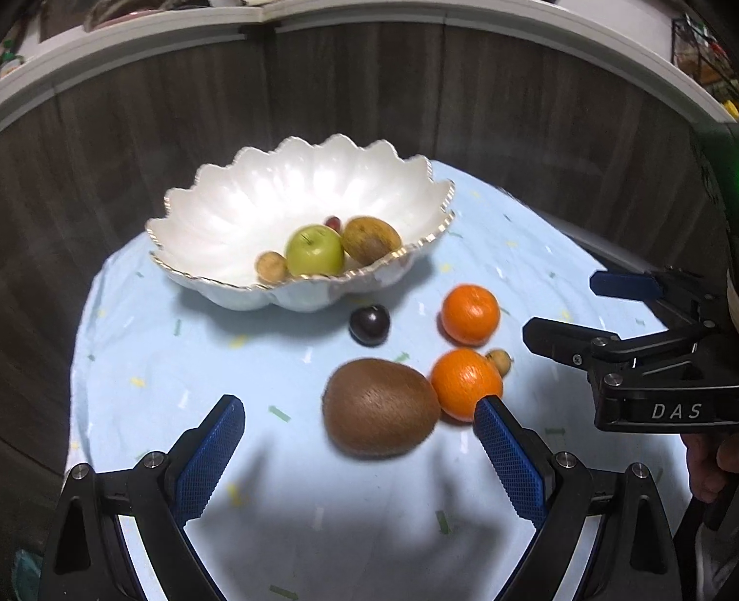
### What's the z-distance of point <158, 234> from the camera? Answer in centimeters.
approx. 20.9 centimeters

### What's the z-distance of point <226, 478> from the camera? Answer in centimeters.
approx. 13.7 centimeters

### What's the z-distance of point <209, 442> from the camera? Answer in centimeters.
approx. 7.5 centimeters

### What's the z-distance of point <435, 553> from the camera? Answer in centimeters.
approx. 11.3 centimeters

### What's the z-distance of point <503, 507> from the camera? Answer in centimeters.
approx. 12.9 centimeters

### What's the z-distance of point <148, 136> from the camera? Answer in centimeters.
approx. 33.2 centimeters

